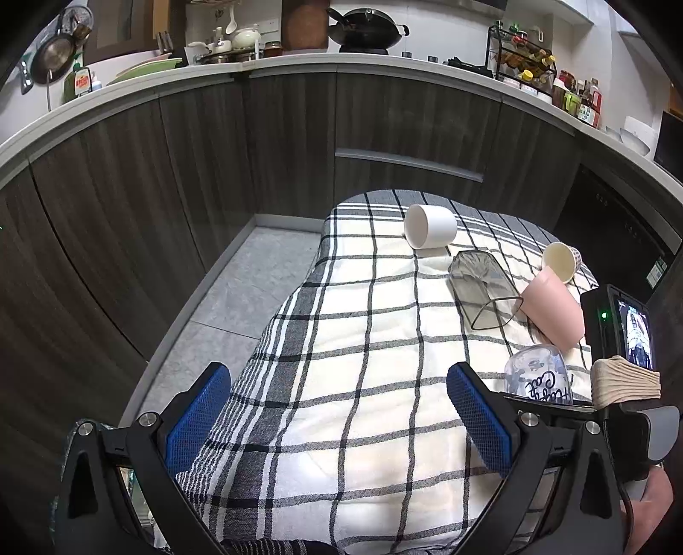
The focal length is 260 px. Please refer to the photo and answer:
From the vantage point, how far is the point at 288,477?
0.570 ft

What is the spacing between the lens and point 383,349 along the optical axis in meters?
0.27

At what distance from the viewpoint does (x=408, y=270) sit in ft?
1.15

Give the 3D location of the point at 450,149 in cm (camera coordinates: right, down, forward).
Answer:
(42.0, -52.2, 81.6)

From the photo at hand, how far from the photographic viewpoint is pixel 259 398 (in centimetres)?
22.1

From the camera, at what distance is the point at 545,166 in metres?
0.72

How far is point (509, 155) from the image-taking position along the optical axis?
752 mm

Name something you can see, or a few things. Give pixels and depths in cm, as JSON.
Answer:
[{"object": "plaid cloth", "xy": [350, 385], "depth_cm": 24.0}]

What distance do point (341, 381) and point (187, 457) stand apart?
191mm

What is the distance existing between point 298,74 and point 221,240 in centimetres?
72.1

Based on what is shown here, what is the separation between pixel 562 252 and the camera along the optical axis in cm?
32.8

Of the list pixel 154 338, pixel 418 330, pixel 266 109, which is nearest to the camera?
pixel 418 330

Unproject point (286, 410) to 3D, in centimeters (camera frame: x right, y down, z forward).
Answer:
(-4.8, 11.0, 21.7)

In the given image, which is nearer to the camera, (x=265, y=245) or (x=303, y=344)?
(x=303, y=344)

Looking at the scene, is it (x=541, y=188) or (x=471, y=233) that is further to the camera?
(x=541, y=188)

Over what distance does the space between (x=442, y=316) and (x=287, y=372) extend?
0.626ft

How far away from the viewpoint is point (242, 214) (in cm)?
109.6

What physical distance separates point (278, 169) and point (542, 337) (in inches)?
42.97
